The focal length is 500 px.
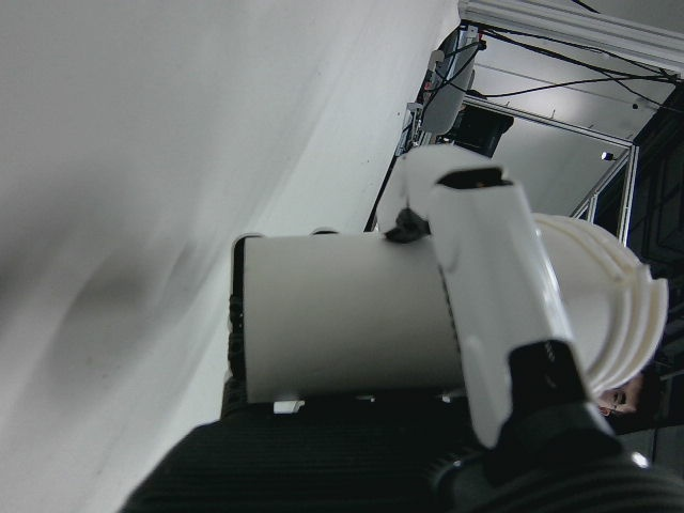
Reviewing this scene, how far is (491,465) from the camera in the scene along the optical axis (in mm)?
73

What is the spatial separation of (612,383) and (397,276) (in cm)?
5.9

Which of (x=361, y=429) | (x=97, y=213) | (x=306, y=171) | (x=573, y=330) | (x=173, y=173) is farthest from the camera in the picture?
(x=306, y=171)

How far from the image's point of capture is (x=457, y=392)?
12.3 centimetres

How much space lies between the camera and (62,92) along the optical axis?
0.116 metres

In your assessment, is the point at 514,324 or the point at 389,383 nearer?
the point at 514,324

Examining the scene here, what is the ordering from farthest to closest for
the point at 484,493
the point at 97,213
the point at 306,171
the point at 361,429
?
the point at 306,171, the point at 97,213, the point at 361,429, the point at 484,493

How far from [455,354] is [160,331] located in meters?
0.132

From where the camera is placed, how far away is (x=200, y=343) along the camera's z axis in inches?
9.71

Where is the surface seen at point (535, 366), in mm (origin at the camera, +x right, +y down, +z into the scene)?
(29, 16, 74)

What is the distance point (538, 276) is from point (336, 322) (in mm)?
50

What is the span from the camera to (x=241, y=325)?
0.404ft

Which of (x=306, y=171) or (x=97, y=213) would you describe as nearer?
(x=97, y=213)

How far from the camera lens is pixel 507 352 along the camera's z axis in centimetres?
7.6

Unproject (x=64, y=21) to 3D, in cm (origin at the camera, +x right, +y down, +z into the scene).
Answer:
(-6.2, -5.3, 11.0)

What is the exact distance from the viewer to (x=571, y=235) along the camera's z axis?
0.125 meters

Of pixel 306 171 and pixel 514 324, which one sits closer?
pixel 514 324

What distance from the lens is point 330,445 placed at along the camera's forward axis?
0.292ft

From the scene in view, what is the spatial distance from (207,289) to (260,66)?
103mm

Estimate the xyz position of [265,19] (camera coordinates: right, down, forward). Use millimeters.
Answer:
(-32, -99, 203)

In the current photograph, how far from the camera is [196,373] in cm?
25.3

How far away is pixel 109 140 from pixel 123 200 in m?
0.021

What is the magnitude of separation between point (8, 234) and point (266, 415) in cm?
7.3
